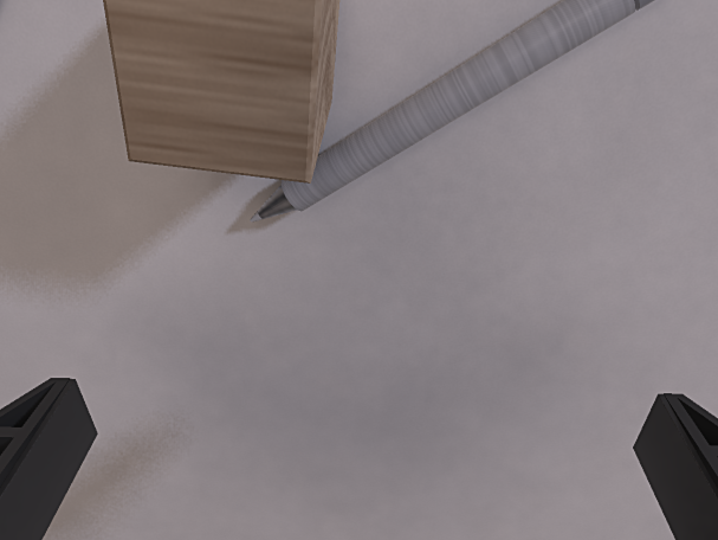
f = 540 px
The block at pixel (225, 77) is how far from the camera?
A) 9.8 cm
B) 2.9 cm
C) 1.6 cm
D) 5.3 cm
A
For this photo, is pixel (599, 419) or the marker at pixel (461, 91) closer to the camera?
A) pixel (599, 419)
B) the marker at pixel (461, 91)
B
The marker at pixel (461, 91) from the block at pixel (225, 77), distance?
A) 29.2 cm
B) 13.8 cm
C) 6.5 cm
C
How far off is pixel (473, 36) from whoever took this picture?
A) 14.0 cm
B) 6.3 cm
C) 9.4 cm
D) 4.2 cm
A
